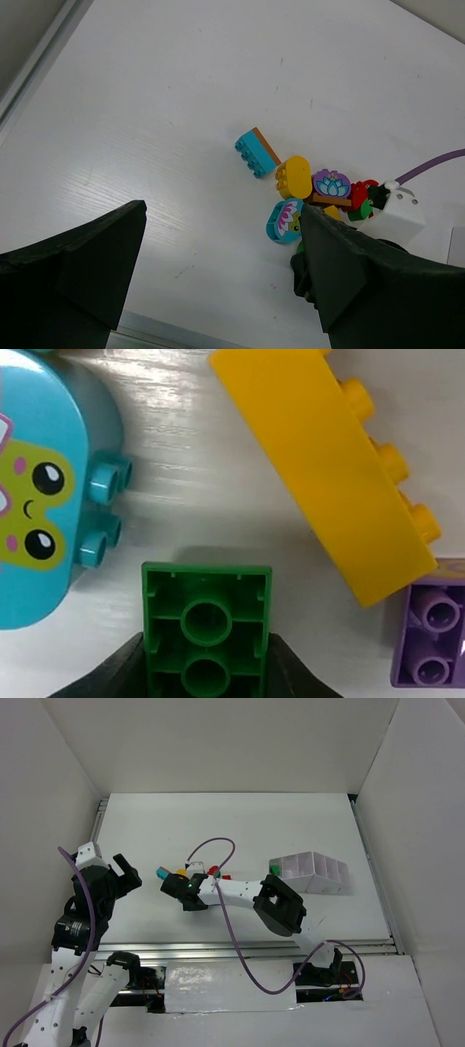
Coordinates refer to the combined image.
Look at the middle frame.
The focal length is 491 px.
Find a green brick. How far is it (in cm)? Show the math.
Location: (206, 647)
Edge pixels: (144, 644), (266, 649)
Apparent size = √((266 - 144)² + (649 - 644)²) = 122 px
Physical size ≈ 3.3 cm
Depth = focal length × physical size / apparent size = 491 × 3.3 / 122 = 13.3 cm
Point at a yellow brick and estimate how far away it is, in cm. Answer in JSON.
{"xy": [329, 450], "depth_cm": 9.9}
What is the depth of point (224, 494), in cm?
13.3
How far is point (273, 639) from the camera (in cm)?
13.7
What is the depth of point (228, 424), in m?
0.127
